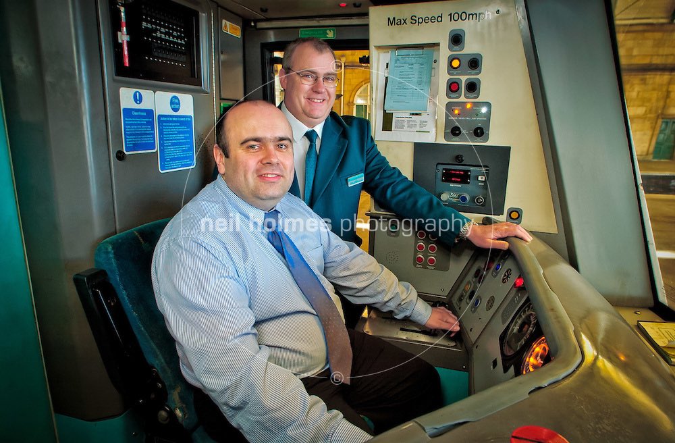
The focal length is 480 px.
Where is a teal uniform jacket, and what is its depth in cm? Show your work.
Pixel: (373, 177)
Endpoints: (319, 154), (457, 233)
Size in pixels = √((457 − 319)² + (233 − 154)²) = 159 px
Real size ≈ 44.4 cm
Depth = focal length × real size / size in pixels = 480 × 44.4 / 159 = 134.0 cm
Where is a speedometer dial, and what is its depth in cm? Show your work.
Pixel: (520, 330)
Endpoints: (506, 356), (531, 303)
Size in pixels = √((531 − 506)² + (356 − 303)²) = 59 px
Real size ≈ 11.4 cm
Depth = focal length × real size / size in pixels = 480 × 11.4 / 59 = 92.7 cm
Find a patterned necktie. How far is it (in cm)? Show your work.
Pixel: (316, 300)
Endpoints: (270, 211), (348, 383)
Size in pixels = √((348 − 270)² + (383 − 211)²) = 189 px
Real size ≈ 39.8 cm
Depth = focal length × real size / size in pixels = 480 × 39.8 / 189 = 101.1 cm
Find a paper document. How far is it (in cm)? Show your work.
Pixel: (409, 80)
Endpoints: (403, 110), (415, 49)
Size in pixels = √((415 − 403)² + (110 − 49)²) = 62 px
Real size ≈ 16.8 cm
Depth = focal length × real size / size in pixels = 480 × 16.8 / 62 = 130.1 cm
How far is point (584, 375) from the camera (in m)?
0.66
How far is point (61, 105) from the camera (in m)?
0.99
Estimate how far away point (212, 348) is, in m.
0.82
